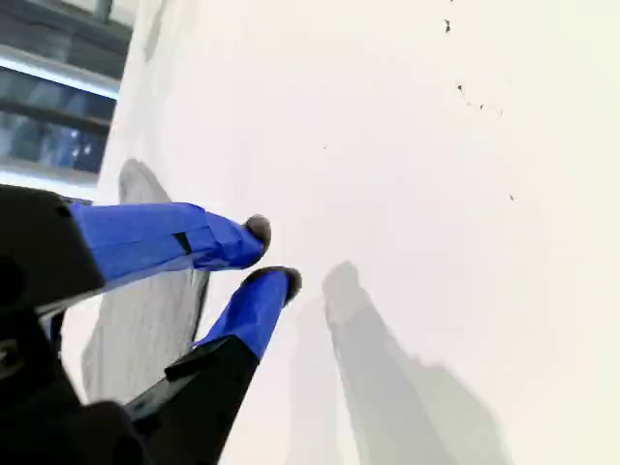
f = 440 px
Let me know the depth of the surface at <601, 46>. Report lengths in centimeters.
Approximately 9.4cm
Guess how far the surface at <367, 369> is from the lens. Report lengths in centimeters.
Approximately 13.6cm
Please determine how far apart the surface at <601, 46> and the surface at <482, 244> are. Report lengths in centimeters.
Approximately 5.0cm
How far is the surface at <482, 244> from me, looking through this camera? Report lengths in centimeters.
Approximately 11.0cm
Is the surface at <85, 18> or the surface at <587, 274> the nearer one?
The surface at <587, 274>
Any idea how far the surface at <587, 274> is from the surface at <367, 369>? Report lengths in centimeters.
Approximately 7.0cm
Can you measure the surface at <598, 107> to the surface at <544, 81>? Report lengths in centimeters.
Approximately 1.5cm
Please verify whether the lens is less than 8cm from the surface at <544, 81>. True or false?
False
